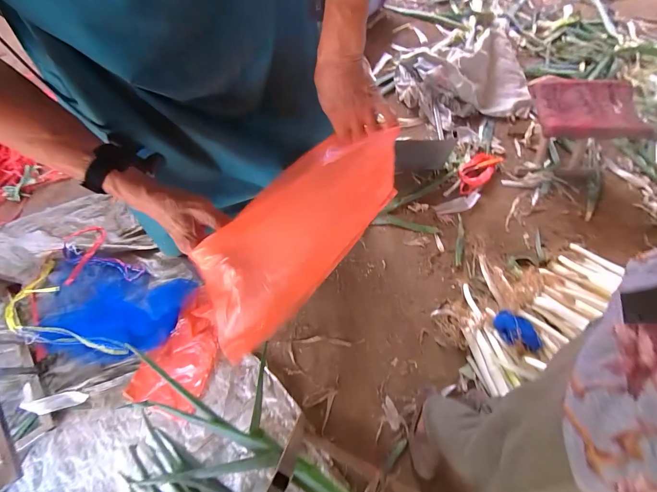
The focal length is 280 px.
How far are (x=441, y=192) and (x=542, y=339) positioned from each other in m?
0.607

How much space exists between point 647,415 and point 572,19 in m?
2.164

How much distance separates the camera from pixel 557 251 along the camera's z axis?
1.002 m

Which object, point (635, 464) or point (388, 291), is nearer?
point (635, 464)

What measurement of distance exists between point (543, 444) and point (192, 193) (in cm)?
54.9

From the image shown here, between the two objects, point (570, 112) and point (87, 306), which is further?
point (570, 112)

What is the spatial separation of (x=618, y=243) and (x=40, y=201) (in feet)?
7.148

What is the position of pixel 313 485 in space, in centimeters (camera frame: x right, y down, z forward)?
(-3.3, 51.9, 60.9)

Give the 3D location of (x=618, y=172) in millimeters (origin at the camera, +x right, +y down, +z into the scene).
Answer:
(1210, -306, 1175)

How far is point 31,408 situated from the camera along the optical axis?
797mm

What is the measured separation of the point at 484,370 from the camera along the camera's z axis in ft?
2.778

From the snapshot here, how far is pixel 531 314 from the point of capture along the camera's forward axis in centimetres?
82.6

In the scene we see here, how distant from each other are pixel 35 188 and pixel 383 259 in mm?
1385

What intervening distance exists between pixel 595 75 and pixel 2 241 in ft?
8.532

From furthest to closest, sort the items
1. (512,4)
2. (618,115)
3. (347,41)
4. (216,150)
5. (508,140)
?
(512,4) → (508,140) → (618,115) → (216,150) → (347,41)

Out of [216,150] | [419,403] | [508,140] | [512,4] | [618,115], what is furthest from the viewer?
[512,4]

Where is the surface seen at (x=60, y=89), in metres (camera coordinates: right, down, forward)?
(-0.372, -0.218, 0.391)

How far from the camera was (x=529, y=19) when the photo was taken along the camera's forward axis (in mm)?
1561

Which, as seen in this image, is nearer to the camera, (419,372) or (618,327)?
(618,327)

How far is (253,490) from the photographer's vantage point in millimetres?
761

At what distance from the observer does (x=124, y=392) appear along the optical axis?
0.849 m

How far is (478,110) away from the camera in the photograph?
4.100 ft

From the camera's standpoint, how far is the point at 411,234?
1056 mm
